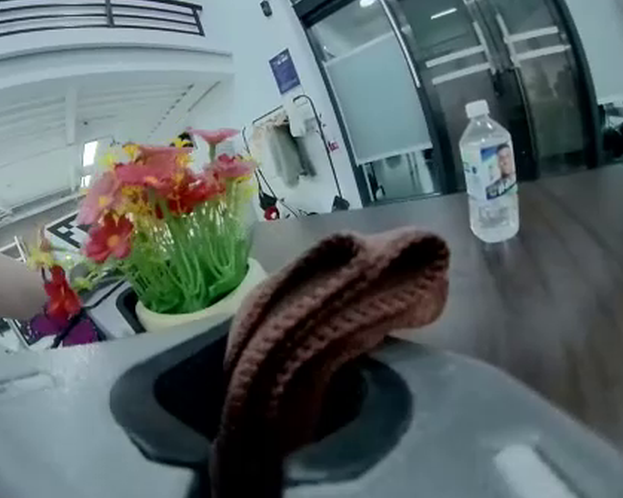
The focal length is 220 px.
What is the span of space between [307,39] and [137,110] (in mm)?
2783

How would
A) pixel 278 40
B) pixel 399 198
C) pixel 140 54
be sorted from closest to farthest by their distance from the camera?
pixel 140 54, pixel 278 40, pixel 399 198

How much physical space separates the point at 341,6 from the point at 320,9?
0.786ft

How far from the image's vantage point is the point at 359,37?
5.695ft

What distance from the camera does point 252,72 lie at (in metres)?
2.106

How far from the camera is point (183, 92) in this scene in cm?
259.5

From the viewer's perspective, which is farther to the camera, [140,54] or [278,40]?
[278,40]

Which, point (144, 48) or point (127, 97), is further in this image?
point (127, 97)

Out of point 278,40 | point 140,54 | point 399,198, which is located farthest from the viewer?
point 399,198

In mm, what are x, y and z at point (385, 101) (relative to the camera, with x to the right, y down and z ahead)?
(834, -1470, 2014)

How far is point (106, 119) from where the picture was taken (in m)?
2.121

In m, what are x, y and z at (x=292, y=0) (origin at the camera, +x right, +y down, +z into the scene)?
(-0.073, -2.833, 1.646)

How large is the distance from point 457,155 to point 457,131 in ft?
0.757

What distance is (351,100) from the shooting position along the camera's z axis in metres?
2.154

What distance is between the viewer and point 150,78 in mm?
1543

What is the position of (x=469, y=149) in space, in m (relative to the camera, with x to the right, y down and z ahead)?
(0.232, -0.129, 0.279)

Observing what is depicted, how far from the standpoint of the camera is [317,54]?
1.969 m

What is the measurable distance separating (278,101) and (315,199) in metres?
1.228

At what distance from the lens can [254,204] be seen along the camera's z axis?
313.8 cm

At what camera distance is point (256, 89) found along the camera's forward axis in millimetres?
2218

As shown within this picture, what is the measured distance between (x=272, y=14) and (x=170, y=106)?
2386 mm

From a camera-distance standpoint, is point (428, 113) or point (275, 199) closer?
point (428, 113)

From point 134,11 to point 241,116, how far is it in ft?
6.524
